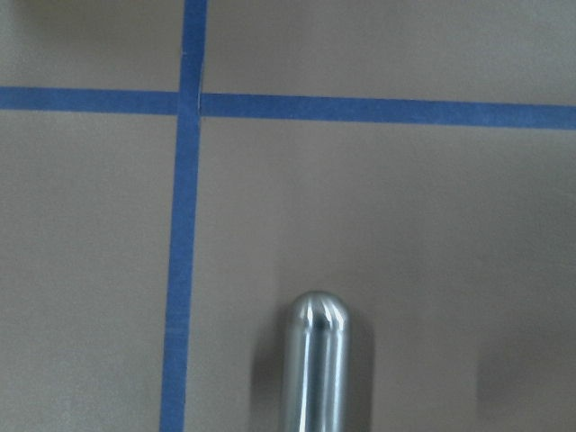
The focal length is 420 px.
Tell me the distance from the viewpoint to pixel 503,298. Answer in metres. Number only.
0.163

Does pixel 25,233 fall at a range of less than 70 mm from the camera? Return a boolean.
false

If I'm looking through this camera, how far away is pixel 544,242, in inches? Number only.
6.4

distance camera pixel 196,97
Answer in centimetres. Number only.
17.1

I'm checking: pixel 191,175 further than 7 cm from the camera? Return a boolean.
true

